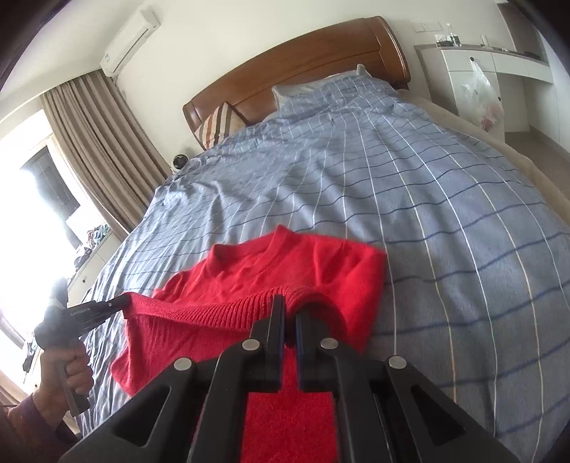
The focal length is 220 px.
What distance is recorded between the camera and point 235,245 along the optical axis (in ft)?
1.221

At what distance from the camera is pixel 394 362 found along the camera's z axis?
6.4 centimetres

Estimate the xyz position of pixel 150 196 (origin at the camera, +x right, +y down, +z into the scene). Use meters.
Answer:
(-1.476, -0.514, 1.984)

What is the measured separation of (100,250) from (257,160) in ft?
6.005

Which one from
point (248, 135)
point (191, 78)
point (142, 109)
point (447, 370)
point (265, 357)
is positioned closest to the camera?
point (265, 357)

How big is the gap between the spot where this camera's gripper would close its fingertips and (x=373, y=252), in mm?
117

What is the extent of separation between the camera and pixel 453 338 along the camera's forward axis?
4.99 inches

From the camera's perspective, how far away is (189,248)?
0.465m

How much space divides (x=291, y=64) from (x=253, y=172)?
1142 millimetres

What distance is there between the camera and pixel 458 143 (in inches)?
10.88

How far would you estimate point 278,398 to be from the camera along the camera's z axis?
150 mm

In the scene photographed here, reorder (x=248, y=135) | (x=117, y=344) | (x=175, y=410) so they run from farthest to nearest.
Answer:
(x=248, y=135) > (x=117, y=344) > (x=175, y=410)

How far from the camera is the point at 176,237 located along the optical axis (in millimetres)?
568

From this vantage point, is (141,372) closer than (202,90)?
Yes

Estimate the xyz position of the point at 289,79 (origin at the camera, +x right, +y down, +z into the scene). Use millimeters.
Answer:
(10, -1168, 1228)

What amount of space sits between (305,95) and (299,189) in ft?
3.473

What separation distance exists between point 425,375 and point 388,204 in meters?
0.215

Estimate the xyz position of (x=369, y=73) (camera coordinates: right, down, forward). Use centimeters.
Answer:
(55.3, -114.7, 106.4)

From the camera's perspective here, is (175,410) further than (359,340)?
No

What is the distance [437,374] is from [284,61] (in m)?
1.738

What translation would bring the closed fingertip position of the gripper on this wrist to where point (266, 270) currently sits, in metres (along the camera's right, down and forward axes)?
(-0.028, -0.004, 0.150)

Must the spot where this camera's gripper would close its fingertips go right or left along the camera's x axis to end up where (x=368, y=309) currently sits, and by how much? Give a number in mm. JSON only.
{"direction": "right", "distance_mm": 68}

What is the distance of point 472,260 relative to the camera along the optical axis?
158 mm

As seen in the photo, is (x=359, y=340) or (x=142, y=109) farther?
(x=142, y=109)

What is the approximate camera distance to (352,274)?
0.685 feet

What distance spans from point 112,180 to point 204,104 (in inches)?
45.49

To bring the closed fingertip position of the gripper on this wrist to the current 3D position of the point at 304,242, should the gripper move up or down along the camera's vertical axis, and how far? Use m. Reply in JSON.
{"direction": "up", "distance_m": 0.039}
